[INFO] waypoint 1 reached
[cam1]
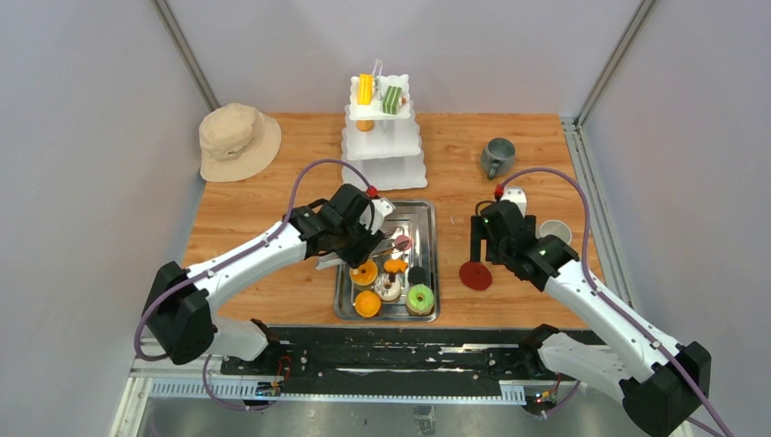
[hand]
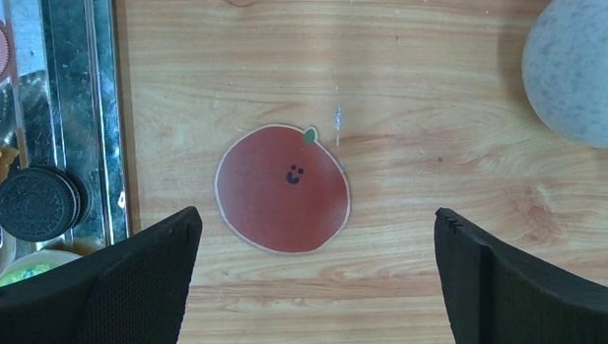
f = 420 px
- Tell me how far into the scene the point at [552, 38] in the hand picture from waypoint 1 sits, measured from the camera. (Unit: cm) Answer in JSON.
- {"estimate_cm": 20.6}
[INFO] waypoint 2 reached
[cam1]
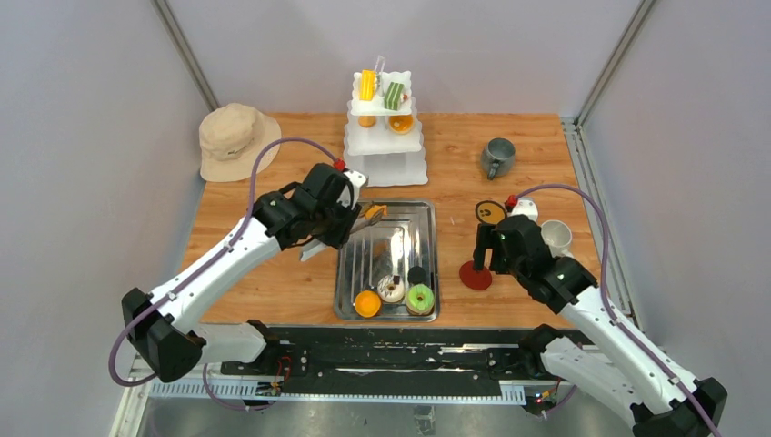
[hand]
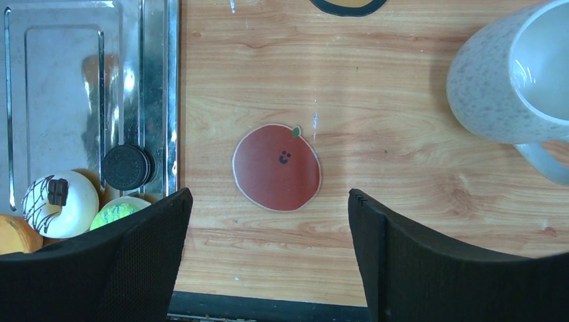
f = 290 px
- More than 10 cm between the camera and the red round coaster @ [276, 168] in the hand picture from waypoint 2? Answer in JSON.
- {"estimate": true}
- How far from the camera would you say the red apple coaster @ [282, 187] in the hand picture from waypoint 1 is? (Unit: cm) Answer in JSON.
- {"estimate_cm": 27.6}
